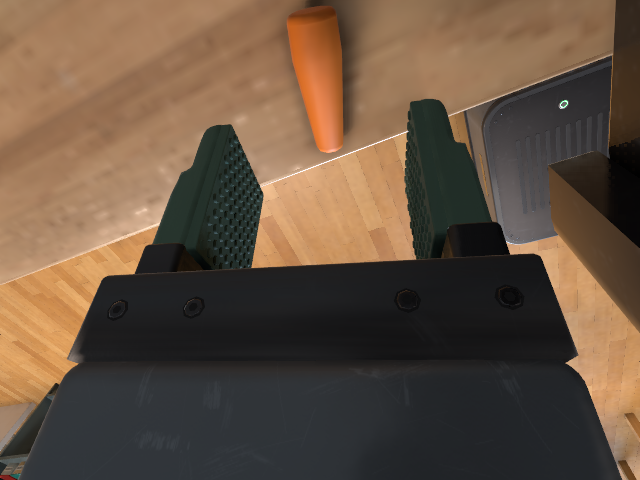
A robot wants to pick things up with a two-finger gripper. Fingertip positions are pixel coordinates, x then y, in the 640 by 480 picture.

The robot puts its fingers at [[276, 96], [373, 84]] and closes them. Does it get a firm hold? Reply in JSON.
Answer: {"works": true}

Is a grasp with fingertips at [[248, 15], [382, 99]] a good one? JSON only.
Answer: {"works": true}

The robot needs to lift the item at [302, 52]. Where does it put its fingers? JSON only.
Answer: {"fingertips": [[282, 87], [364, 81]]}

